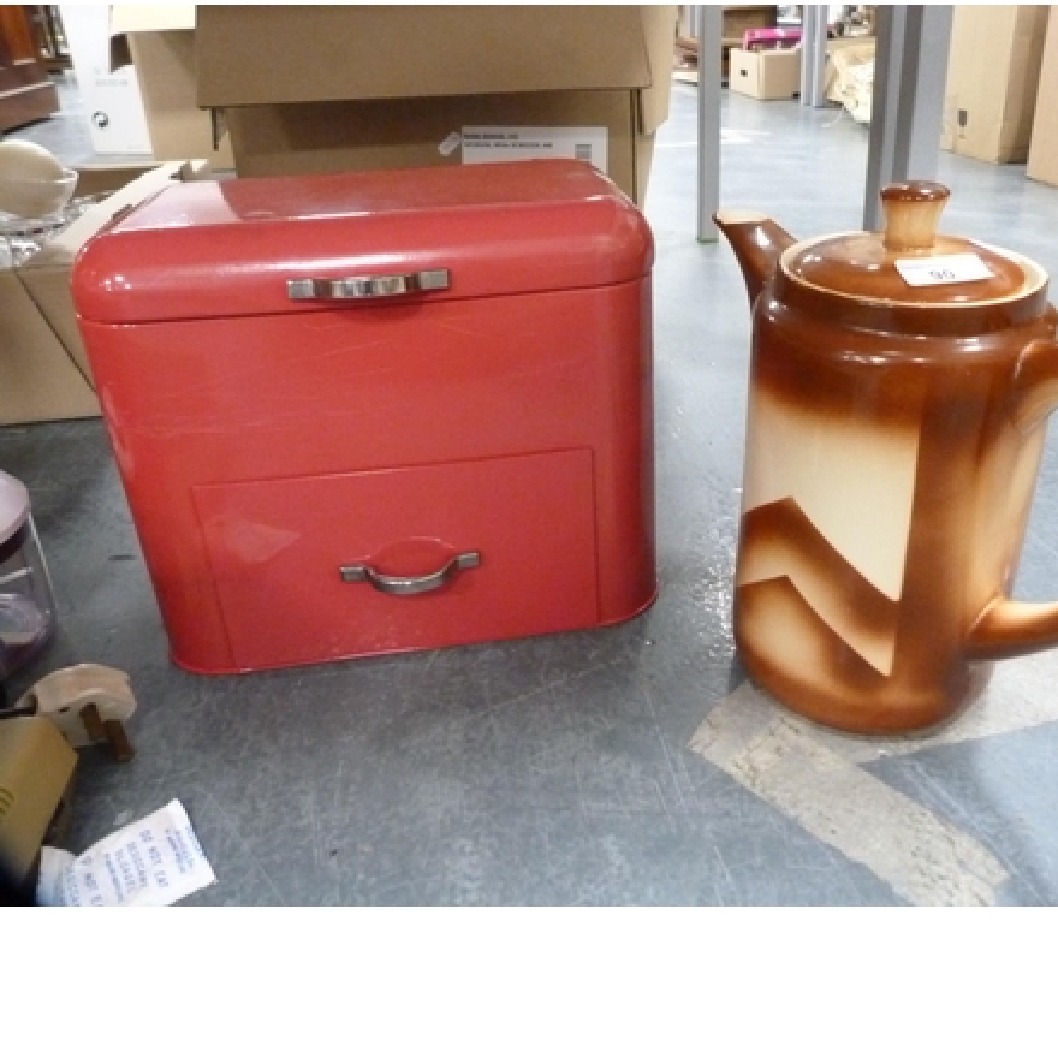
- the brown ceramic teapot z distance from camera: 718 mm
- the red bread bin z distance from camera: 816 mm
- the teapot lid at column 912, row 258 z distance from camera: 724 mm
